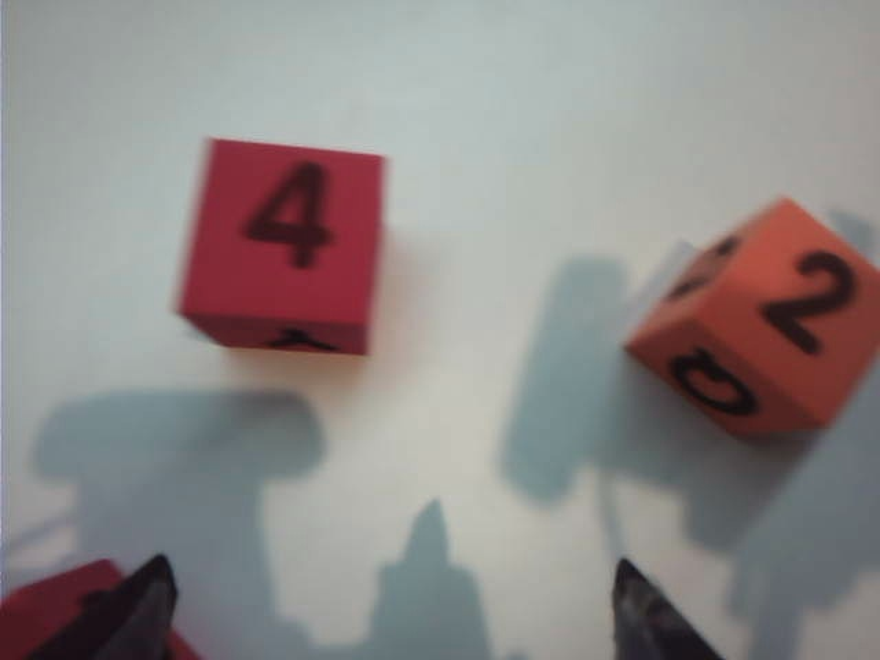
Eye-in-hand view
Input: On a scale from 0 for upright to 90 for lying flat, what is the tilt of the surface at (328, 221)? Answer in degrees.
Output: 89
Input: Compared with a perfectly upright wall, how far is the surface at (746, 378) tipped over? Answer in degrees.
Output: 0
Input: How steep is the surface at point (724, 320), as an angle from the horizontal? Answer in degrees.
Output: 2
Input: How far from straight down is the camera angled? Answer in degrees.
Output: 13
